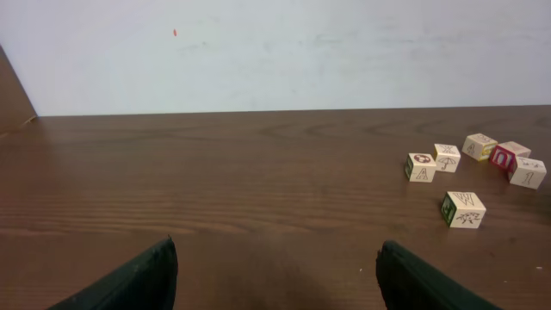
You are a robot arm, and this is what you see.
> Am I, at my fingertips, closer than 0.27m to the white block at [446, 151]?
No
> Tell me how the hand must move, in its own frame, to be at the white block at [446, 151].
0.239m right, 0.096m down, 0.285m forward
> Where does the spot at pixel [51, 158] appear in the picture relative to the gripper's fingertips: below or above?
Above
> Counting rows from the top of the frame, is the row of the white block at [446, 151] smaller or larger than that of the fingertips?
Smaller
